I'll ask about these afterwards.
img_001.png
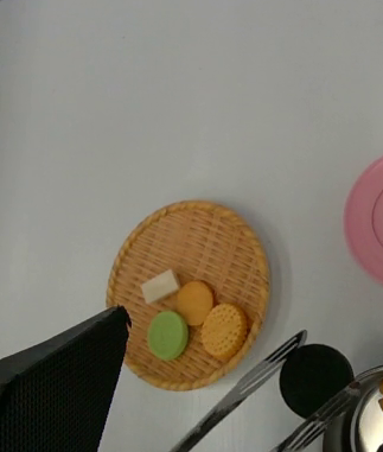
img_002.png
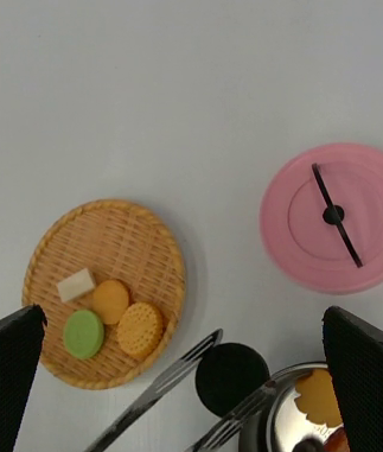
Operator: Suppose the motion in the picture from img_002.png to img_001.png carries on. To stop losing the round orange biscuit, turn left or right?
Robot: right
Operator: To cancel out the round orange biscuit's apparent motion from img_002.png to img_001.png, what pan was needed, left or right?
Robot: right
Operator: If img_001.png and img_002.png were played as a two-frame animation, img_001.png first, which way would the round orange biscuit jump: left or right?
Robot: left
